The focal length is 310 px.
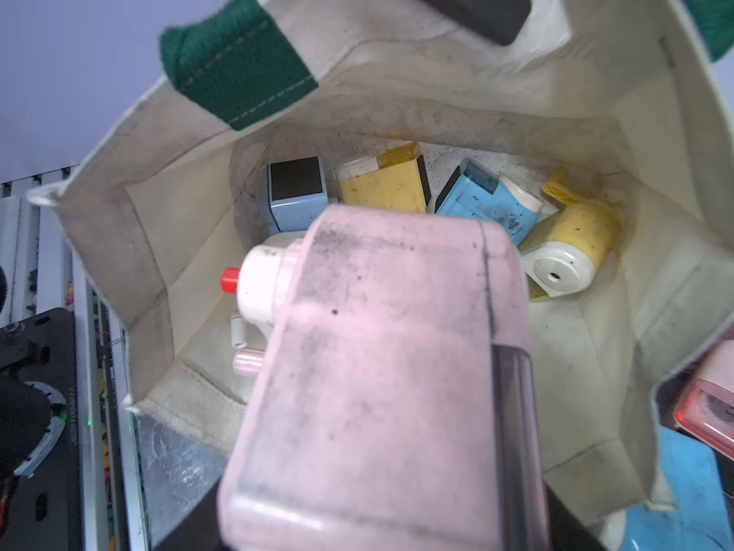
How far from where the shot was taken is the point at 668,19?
0.266 ft

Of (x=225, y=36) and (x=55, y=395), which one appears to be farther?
(x=55, y=395)

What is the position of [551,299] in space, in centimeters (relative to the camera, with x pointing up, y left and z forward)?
(-2.0, -16.8, 27.7)

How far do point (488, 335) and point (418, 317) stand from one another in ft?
0.05

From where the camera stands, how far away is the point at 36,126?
1.180 feet

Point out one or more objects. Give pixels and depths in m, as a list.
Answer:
- pink pencil sharpener (384, 358): 0.065 m
- grey-blue sharpener (296, 193): 0.259 m

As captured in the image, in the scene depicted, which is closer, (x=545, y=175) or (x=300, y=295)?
(x=300, y=295)

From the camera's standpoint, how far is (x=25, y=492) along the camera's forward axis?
214 millimetres

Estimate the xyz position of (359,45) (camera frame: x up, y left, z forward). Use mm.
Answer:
(75, 3, 106)

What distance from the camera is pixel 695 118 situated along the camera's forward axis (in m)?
0.09

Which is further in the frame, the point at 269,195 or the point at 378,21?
the point at 269,195

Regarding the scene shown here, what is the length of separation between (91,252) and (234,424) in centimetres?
12.9

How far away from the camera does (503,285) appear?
0.236 feet

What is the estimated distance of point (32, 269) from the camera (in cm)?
31.7

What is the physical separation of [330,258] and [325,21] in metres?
0.07

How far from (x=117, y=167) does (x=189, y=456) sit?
20.3 cm

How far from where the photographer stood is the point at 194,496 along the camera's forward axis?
0.721 ft

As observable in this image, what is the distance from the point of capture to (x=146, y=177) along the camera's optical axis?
0.13 metres
